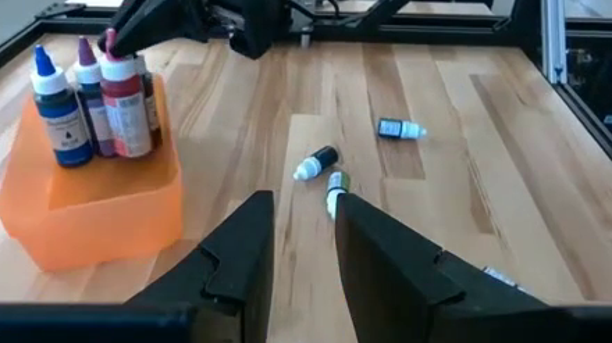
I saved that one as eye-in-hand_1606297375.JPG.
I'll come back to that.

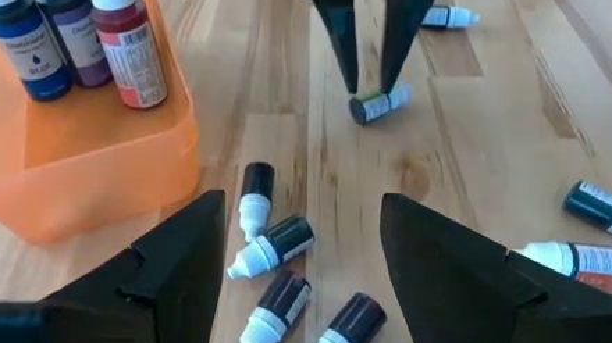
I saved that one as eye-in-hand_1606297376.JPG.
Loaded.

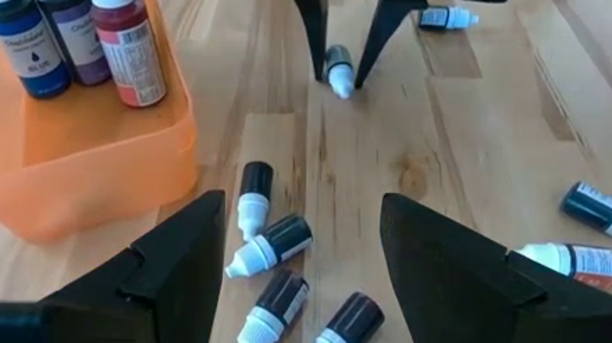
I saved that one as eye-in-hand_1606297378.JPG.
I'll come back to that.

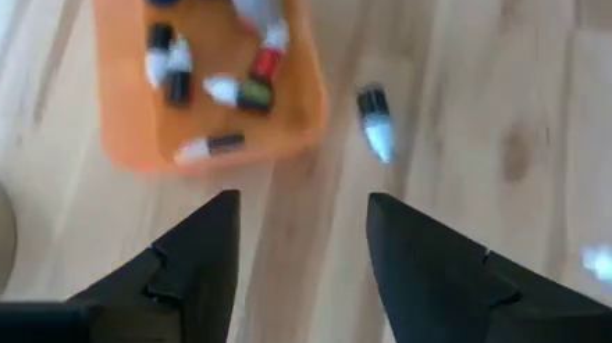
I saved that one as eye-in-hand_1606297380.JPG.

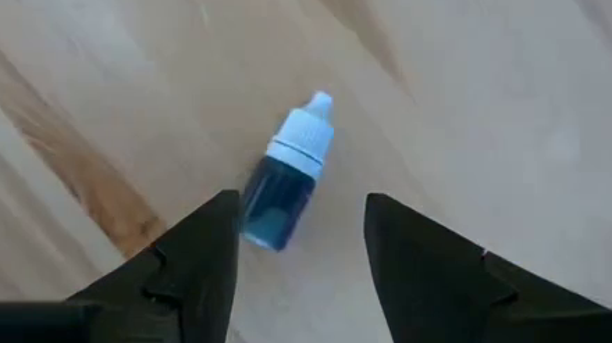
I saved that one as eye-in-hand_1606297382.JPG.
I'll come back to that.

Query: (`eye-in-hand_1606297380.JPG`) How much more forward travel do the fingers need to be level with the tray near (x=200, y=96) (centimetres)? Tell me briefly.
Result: 21.8 centimeters in the pointing direction.
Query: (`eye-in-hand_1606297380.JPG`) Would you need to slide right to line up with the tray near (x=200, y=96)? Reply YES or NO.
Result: NO.
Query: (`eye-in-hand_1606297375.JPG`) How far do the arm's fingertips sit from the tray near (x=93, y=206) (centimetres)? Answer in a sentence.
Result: The fingertips are 23.8 centimeters from the tray near (x=93, y=206).
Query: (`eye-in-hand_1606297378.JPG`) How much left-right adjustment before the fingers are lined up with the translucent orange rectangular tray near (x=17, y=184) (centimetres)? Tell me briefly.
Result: About 13.4 centimeters left, I think.
